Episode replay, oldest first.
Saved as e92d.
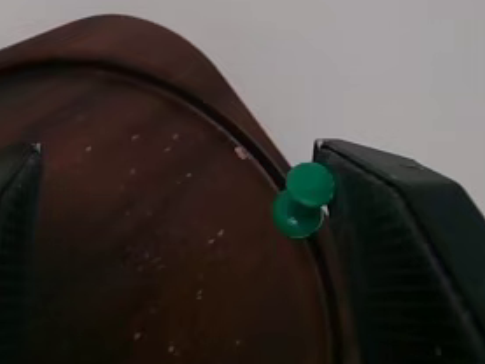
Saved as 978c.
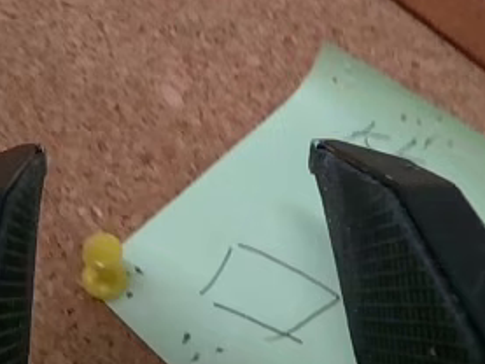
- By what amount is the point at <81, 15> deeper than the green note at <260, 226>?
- 1 in
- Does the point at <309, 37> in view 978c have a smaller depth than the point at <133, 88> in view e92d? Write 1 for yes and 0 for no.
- 0
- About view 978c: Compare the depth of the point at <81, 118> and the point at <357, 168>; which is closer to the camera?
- The point at <357, 168>
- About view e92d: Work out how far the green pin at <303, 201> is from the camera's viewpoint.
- 4 in
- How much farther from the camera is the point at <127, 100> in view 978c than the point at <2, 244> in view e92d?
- 3 in
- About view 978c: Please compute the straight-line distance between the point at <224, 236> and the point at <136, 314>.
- 1 in
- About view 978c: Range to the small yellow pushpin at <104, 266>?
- 4 in
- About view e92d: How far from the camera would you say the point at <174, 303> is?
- 5 in
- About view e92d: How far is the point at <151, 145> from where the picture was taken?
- 5 in
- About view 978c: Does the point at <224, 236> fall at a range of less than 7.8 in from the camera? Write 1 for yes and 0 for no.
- 1
